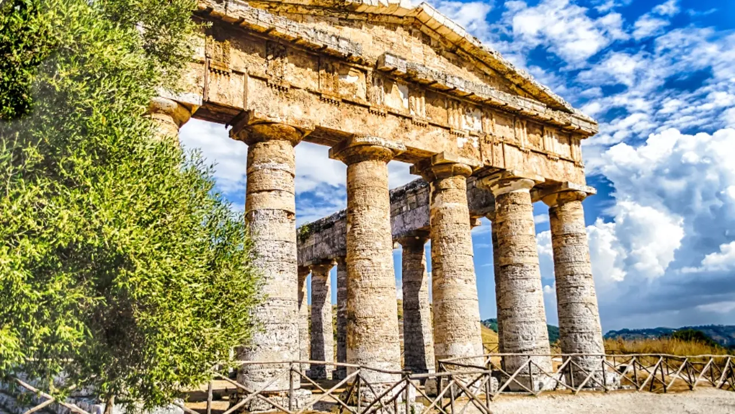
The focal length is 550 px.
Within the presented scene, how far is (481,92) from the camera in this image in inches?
565

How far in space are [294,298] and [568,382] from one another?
8251mm

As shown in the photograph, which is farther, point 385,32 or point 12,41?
point 385,32

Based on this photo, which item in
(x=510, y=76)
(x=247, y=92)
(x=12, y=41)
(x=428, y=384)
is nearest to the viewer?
(x=12, y=41)

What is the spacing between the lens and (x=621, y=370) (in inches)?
630

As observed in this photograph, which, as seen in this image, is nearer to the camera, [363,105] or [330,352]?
[363,105]

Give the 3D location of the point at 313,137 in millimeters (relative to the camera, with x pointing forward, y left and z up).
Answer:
(12367, 1207, 1556)

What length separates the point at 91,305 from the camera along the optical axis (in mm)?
5895

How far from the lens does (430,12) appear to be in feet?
45.4

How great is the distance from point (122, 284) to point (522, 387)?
9977 mm

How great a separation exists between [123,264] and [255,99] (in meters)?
5.76

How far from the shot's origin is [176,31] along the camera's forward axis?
8977mm

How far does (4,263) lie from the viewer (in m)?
4.86

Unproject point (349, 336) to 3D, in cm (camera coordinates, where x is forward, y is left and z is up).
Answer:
(1158, 37, -271)

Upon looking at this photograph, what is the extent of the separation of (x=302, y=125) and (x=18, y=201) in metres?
6.72

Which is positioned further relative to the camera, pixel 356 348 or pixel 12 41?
pixel 356 348

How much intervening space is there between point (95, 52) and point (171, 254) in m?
2.53

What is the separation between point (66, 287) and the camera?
5.52 meters

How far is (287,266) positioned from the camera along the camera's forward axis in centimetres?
1072

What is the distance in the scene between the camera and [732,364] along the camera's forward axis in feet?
51.9

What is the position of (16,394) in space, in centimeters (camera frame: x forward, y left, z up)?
(668, 426, -228)

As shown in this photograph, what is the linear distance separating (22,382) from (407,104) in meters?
9.71

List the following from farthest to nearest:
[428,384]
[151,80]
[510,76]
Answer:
[510,76], [428,384], [151,80]
